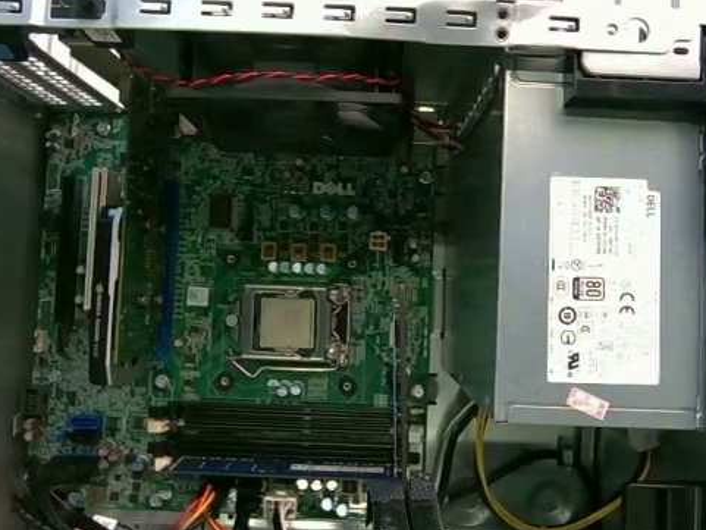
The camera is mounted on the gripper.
the spot at (138, 495) distance from viewpoint (cm):
35.4
camera depth of the spot at (603, 466) (cm):
34.7
lens-to-spot at (598, 479) distance (cm):
35.4
depth at the spot at (275, 220) (cm):
36.2
the spot at (526, 291) depth estimate (cm):
21.8
nearer item, the spot at (637, 300) vs the spot at (483, 508):
spot at (637, 300)
